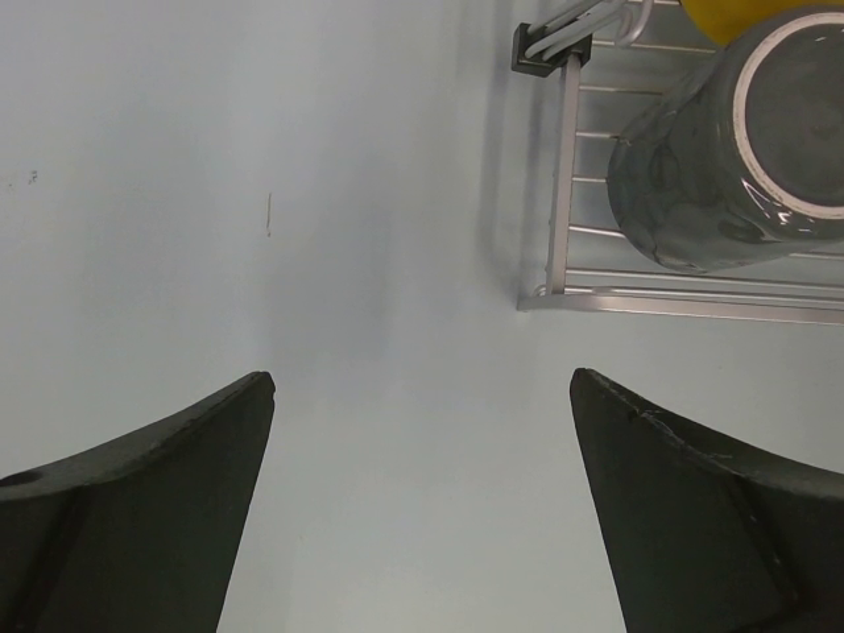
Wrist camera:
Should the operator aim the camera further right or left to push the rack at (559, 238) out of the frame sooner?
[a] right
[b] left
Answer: [b] left
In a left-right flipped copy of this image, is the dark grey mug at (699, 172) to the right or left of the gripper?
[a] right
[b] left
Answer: [b] left
